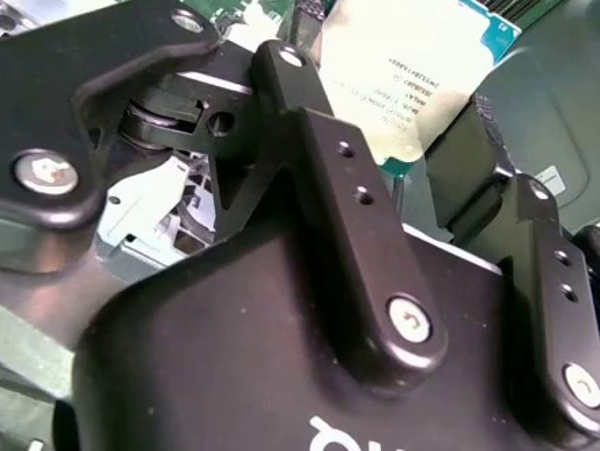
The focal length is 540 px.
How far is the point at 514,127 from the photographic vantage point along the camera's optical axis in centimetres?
25.3

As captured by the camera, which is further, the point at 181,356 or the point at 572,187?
the point at 572,187

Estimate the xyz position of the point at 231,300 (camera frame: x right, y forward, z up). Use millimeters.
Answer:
(-8, 62, -8)

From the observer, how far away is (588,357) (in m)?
0.07

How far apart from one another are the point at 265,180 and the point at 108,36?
3.3cm

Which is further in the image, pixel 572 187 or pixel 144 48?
pixel 572 187

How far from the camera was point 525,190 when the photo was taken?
0.11 m

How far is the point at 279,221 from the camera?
76 mm

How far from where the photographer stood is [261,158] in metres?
0.09

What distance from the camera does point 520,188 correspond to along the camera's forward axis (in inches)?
4.23

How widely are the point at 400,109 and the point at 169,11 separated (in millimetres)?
61

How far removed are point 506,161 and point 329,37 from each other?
0.05 meters

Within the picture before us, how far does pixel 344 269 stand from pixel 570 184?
0.18 metres

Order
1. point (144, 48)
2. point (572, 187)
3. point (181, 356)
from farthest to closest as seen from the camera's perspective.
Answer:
point (572, 187)
point (144, 48)
point (181, 356)

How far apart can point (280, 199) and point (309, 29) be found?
0.06m

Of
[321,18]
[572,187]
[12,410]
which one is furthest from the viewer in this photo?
[12,410]

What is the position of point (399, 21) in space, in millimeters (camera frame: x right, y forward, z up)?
(23, 125, 47)

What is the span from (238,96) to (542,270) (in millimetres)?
60

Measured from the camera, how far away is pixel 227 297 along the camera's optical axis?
62 millimetres

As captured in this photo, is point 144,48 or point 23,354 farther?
point 144,48

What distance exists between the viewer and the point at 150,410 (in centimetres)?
5.1

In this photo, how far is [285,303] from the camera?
65mm

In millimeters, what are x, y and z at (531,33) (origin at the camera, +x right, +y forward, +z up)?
(121, 278, 101)
